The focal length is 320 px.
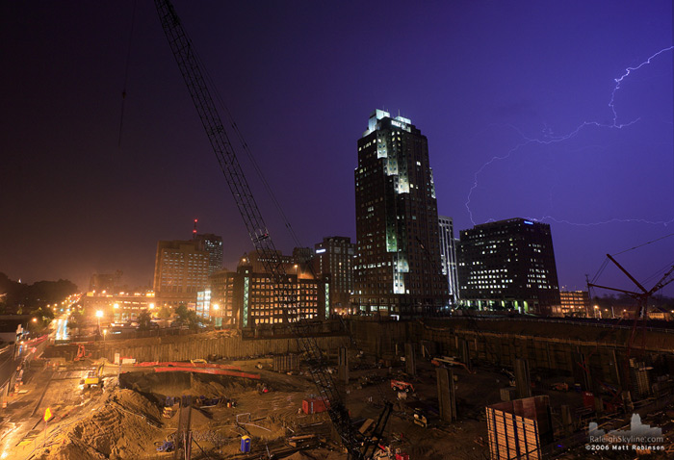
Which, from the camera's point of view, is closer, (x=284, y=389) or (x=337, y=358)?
(x=284, y=389)

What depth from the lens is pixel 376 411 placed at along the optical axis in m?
36.2

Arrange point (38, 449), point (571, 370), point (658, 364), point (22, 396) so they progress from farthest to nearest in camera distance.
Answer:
1. point (571, 370)
2. point (658, 364)
3. point (22, 396)
4. point (38, 449)

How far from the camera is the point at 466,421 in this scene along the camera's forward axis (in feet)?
105

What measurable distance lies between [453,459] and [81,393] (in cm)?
3752

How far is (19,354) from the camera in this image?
5081 cm

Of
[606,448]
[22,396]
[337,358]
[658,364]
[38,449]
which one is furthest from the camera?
[337,358]

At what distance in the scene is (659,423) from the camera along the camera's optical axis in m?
19.8

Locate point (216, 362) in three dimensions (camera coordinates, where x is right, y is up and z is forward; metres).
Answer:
(-22.47, -24.62, 60.34)

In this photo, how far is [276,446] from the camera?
88.6 feet

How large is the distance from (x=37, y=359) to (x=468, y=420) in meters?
60.5

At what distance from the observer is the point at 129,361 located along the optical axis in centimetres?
4844

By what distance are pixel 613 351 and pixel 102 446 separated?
5821cm

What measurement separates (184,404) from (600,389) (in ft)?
166

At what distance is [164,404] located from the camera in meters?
36.1

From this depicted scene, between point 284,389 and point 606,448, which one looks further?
point 284,389

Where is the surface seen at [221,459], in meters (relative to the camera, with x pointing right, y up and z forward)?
(-8.78, -17.52, 24.75)

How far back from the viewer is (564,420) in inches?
1042

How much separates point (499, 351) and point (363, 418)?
3777 centimetres

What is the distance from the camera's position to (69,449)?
70.5 ft

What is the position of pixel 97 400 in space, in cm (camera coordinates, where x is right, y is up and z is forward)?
(-2299, -1642, 3117)

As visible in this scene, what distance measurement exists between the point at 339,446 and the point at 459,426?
40.0 ft
